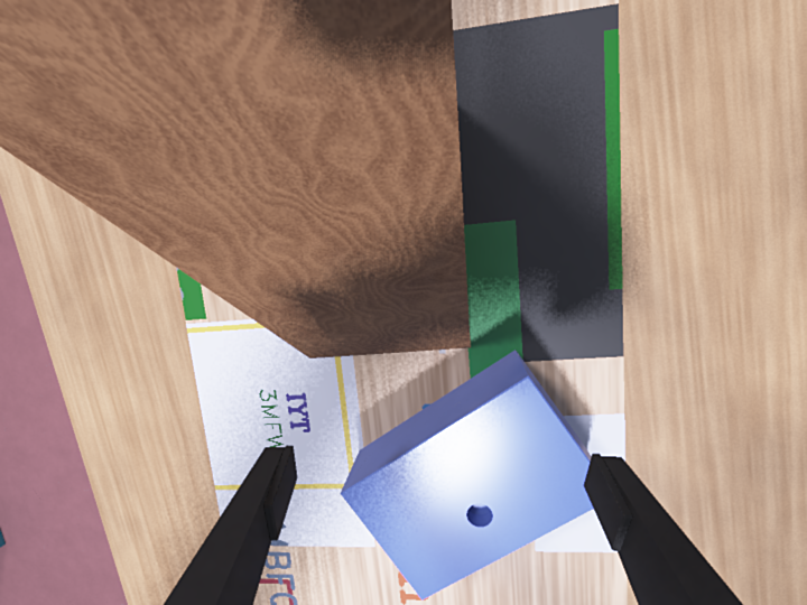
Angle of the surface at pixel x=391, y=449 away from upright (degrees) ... 0
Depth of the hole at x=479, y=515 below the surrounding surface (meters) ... 0.008
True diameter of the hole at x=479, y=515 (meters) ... 0.011
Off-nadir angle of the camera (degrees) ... 12
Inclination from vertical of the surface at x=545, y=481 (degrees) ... 90
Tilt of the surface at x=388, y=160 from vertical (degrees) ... 31
